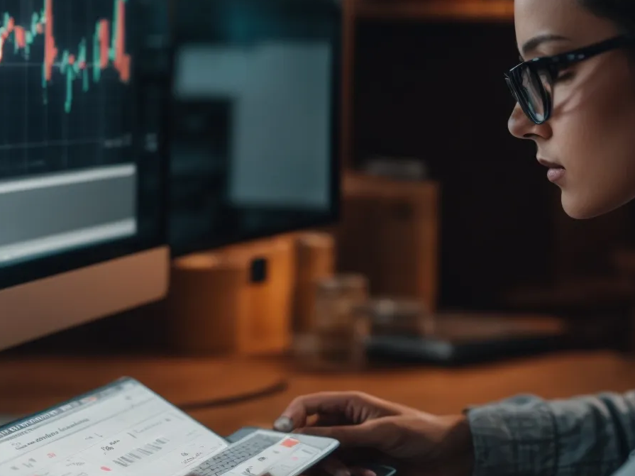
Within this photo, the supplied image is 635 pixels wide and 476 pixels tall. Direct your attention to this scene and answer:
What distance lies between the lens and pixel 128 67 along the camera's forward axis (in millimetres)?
1389

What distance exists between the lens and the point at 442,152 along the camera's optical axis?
2.86 m

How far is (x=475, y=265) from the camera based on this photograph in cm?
290

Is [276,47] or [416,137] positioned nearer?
[276,47]

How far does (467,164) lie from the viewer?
286 centimetres

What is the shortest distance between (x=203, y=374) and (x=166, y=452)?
54 cm

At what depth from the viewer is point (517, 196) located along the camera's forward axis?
286cm

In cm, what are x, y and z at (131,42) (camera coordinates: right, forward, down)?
(-20, 139, -22)

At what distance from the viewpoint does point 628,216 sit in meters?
2.85

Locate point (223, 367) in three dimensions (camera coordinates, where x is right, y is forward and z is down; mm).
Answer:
(-119, 1620, 165)

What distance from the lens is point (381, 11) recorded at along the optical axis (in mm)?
2651

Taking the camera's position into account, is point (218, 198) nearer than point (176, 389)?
No

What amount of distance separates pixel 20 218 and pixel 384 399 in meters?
0.43

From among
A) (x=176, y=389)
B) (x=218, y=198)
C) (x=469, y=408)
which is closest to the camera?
(x=469, y=408)

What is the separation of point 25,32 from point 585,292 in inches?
75.1

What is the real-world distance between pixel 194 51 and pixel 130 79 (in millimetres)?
577

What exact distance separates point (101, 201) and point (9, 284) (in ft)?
0.59

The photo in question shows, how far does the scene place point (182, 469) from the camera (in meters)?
1.01

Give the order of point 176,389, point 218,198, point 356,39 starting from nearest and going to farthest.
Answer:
1. point 176,389
2. point 218,198
3. point 356,39

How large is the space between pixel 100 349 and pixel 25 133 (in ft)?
1.78

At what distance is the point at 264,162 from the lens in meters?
1.96

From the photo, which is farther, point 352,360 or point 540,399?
point 352,360

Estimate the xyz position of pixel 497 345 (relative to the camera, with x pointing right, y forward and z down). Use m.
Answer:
(0.24, 1.72, 0.14)
